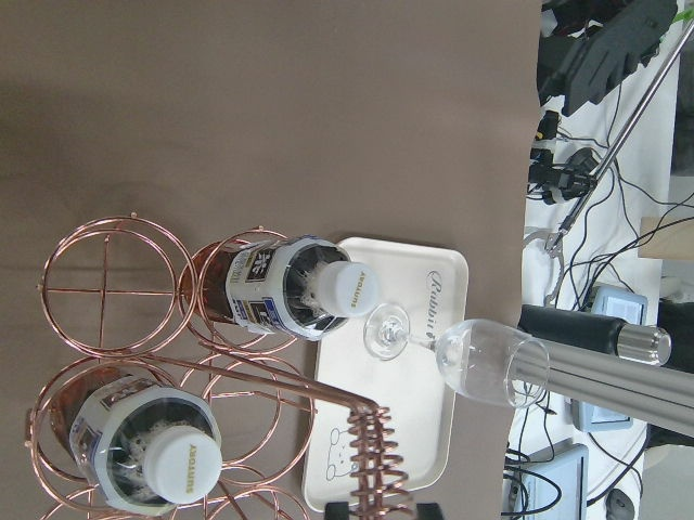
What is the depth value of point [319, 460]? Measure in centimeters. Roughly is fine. 57
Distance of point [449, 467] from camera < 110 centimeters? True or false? true
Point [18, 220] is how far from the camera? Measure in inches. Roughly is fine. 15
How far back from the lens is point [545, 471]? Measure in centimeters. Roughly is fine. 93
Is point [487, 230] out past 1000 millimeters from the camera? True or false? false
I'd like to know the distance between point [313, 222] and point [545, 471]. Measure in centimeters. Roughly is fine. 71
